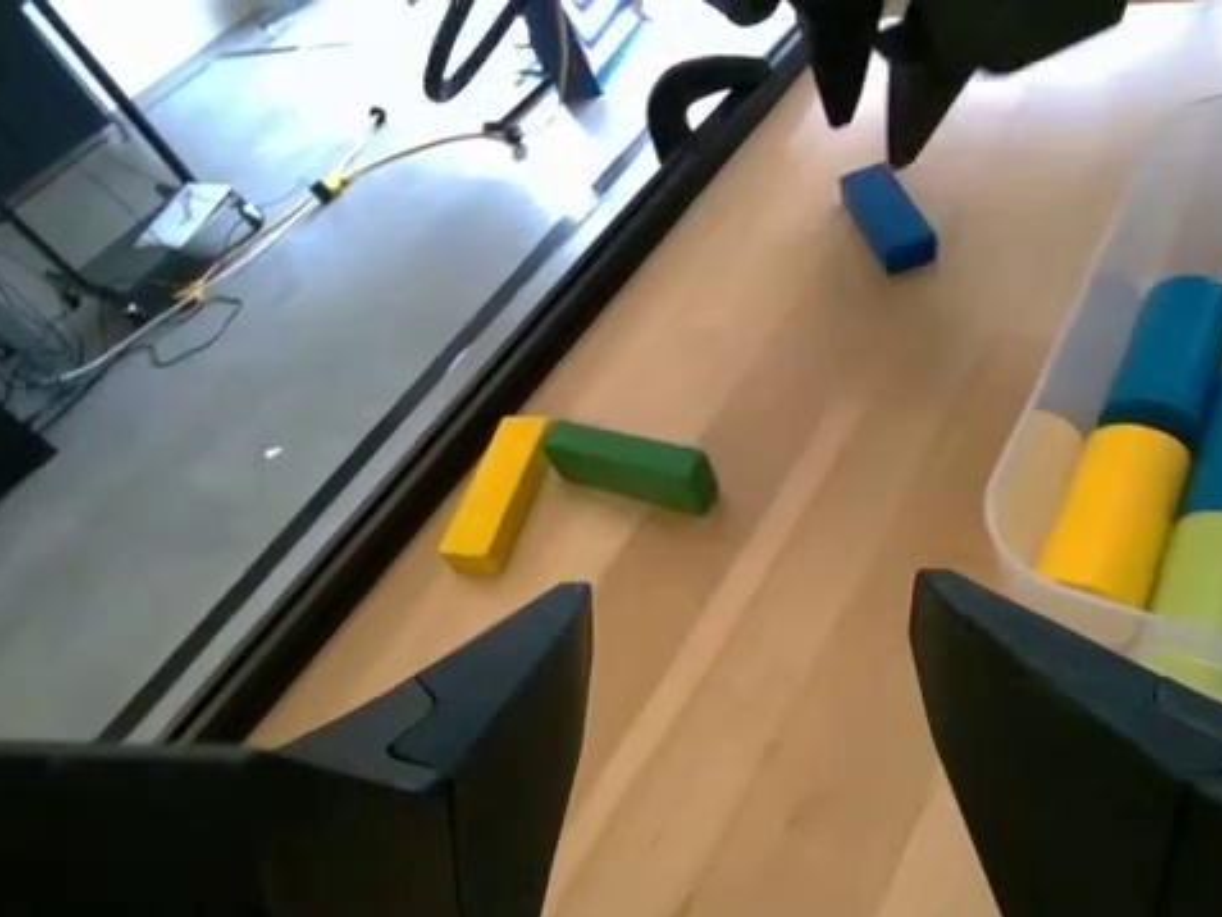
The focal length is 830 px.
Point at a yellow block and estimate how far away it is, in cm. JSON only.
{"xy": [493, 493], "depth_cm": 35.6}
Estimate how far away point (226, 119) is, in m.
3.723
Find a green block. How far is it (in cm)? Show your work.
Location: (628, 467)
Opposite edges: (622, 495), (637, 436)
Apparent size = sqrt((637 - 622)^2 + (495 - 436)^2) = 61 px
Actual size ≈ 2.6 cm
Depth = focal length * actual size / apparent size = 830 * 2.6 / 61 = 35.4 cm
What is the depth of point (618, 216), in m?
0.459
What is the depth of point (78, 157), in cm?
295.3
